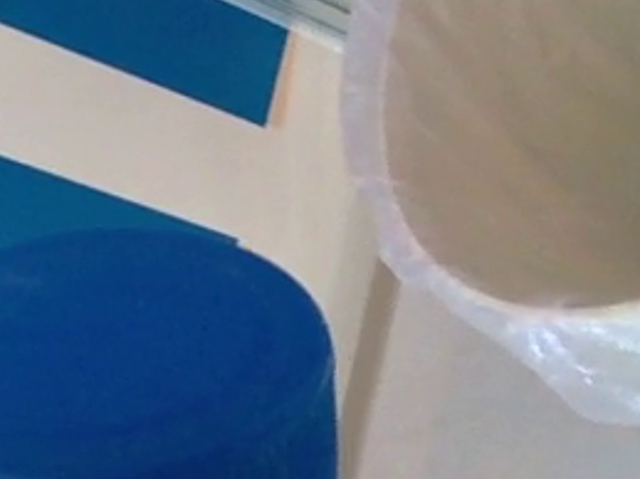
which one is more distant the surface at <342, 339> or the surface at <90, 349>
the surface at <342, 339>
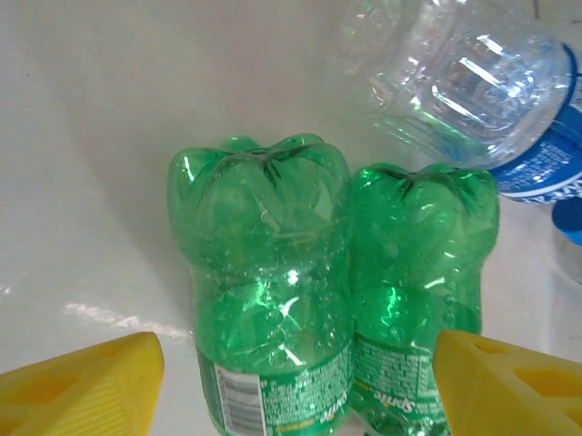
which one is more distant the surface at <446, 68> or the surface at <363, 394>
the surface at <363, 394>
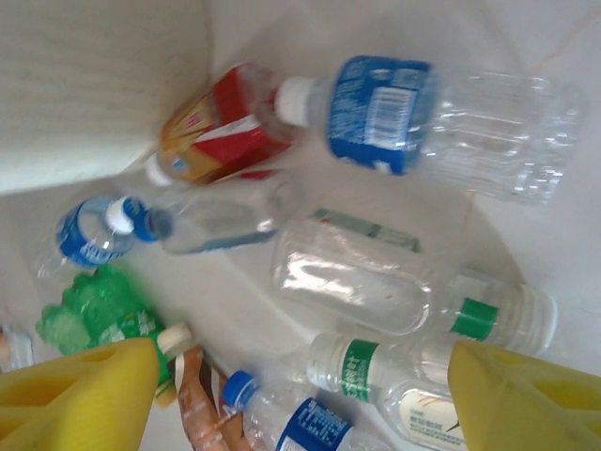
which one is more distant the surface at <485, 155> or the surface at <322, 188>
the surface at <322, 188>
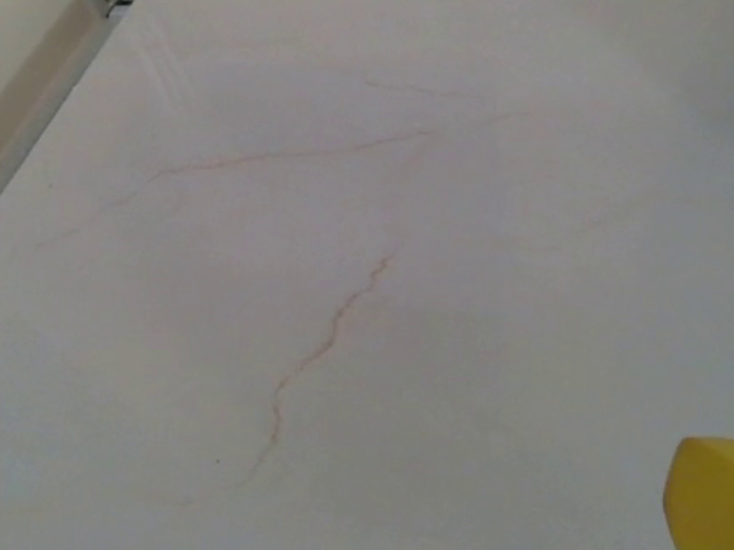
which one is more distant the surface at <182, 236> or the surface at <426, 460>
the surface at <182, 236>
